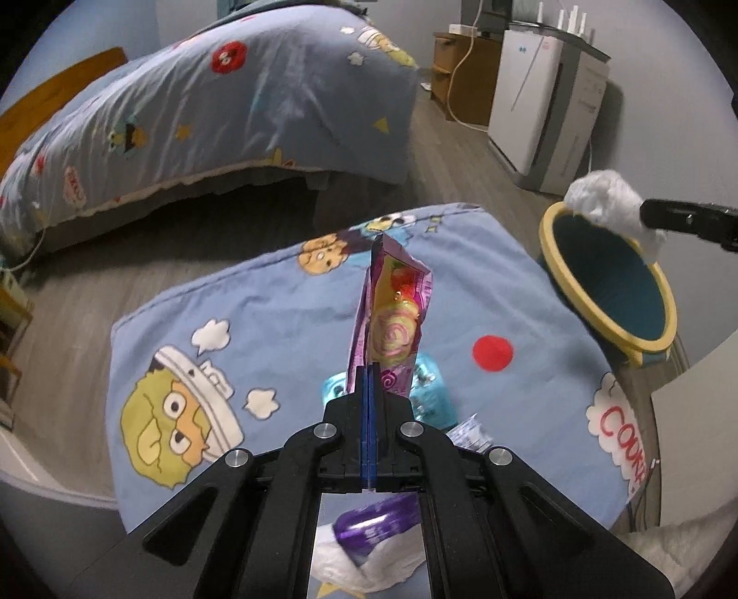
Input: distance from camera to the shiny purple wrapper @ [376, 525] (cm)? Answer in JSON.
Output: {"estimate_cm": 14.1}
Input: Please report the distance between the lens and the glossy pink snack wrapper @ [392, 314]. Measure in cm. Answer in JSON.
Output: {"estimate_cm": 13.5}
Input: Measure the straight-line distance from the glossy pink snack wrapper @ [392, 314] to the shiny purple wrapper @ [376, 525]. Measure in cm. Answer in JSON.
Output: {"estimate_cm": 13.7}
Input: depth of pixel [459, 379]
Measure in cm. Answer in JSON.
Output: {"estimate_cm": 22.8}
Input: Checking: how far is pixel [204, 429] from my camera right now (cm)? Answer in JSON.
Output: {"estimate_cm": 19.8}
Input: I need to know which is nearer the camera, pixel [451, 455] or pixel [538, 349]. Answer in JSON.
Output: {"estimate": "pixel [451, 455]"}
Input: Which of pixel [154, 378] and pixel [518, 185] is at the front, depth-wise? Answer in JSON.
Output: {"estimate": "pixel [154, 378]"}
